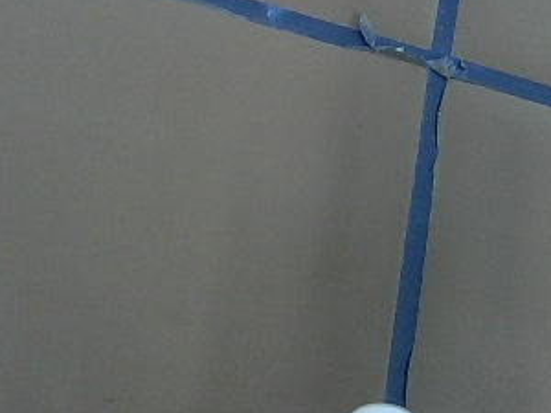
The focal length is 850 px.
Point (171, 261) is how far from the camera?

It's about 32.5 cm away.

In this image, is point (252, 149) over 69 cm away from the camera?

nope

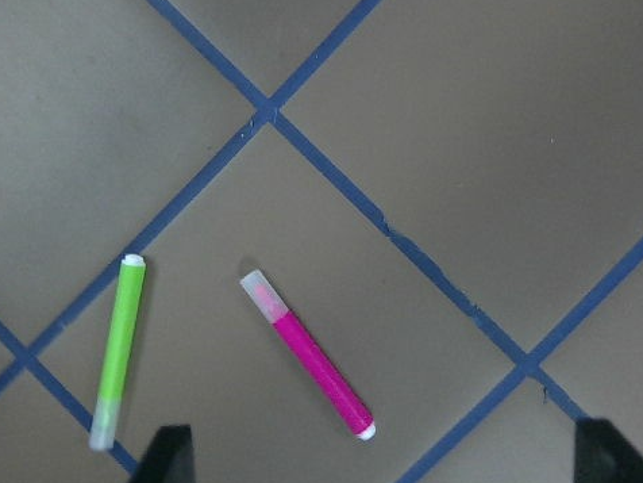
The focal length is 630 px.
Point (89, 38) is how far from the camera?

It's about 42.5 cm away.

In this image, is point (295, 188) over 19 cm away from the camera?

yep

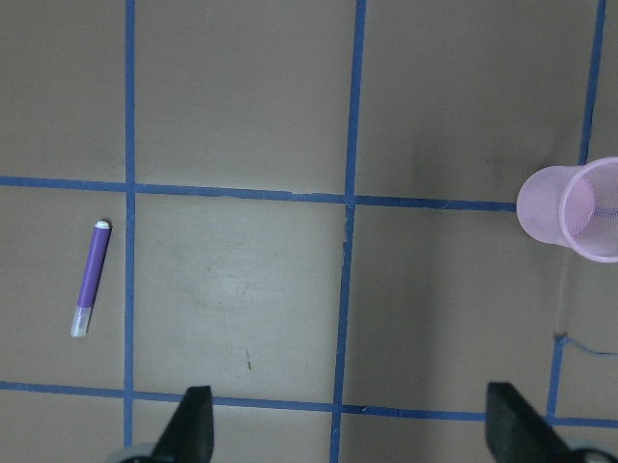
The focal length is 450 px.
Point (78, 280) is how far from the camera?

It's about 50.4 cm away.

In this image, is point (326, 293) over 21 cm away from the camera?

yep

